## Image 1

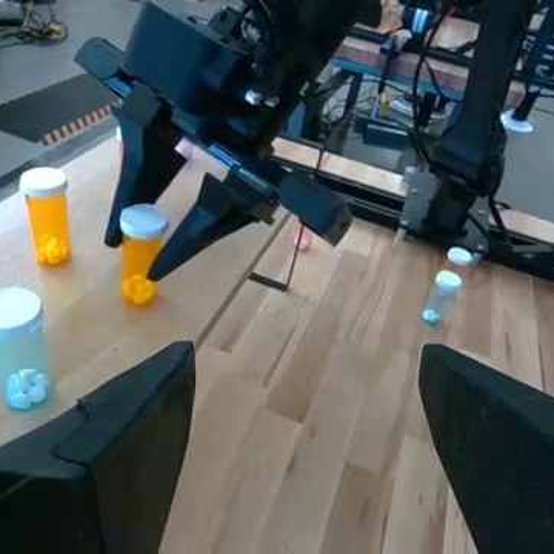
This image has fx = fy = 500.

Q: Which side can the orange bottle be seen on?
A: Left
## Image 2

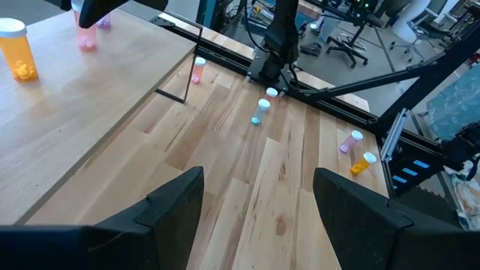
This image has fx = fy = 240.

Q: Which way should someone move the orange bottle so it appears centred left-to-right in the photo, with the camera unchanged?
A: Right
